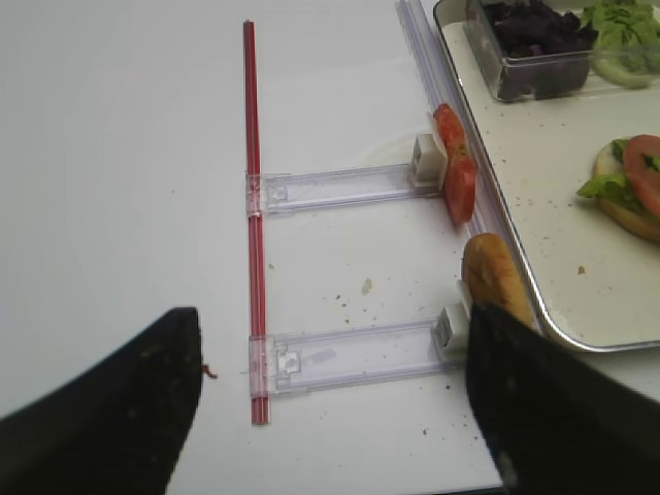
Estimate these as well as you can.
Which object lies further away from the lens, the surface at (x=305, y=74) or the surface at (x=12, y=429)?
The surface at (x=305, y=74).
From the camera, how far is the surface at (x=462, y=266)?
30.8 cm.
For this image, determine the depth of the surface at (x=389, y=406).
30.2 cm.
